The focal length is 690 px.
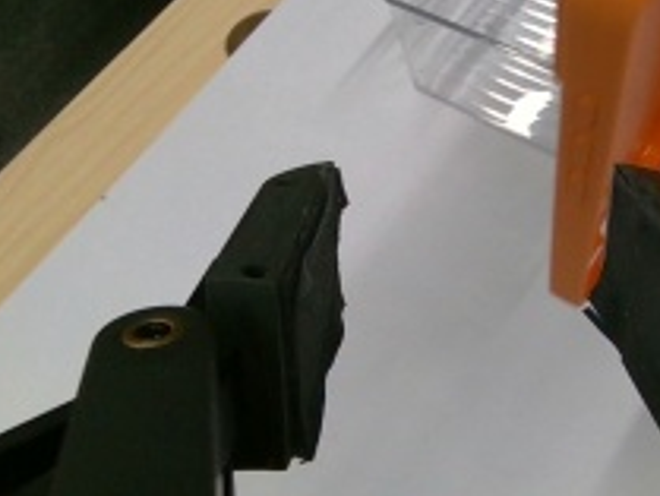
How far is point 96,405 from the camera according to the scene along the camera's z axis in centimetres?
6.7

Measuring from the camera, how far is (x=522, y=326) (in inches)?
12.52

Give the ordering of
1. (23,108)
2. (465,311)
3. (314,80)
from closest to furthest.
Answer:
(465,311), (314,80), (23,108)

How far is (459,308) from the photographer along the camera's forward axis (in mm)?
331

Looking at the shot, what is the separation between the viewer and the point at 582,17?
0.098 metres

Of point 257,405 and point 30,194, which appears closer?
point 257,405

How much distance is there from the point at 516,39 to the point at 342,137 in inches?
4.56

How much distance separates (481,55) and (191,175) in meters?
0.184

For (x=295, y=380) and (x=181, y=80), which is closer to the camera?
(x=295, y=380)

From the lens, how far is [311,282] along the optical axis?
8.9 cm

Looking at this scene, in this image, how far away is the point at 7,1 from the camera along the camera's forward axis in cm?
158.9

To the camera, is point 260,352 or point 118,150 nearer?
point 260,352

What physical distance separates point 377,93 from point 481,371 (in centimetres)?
17.5

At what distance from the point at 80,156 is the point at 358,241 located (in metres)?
0.214

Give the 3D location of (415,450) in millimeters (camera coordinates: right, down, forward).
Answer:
(39, 91, 310)

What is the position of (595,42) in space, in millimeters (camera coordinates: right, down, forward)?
(41, -32, 101)

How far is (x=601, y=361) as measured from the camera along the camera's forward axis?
0.301 m

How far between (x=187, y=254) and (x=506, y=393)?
18.7 cm

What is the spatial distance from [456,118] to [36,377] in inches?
10.28

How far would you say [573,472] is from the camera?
286mm

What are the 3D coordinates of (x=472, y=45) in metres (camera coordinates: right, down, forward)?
(0.067, -0.096, 0.315)

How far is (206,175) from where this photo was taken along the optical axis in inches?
16.04

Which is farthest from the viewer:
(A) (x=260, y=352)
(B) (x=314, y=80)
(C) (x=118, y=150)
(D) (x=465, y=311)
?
(C) (x=118, y=150)
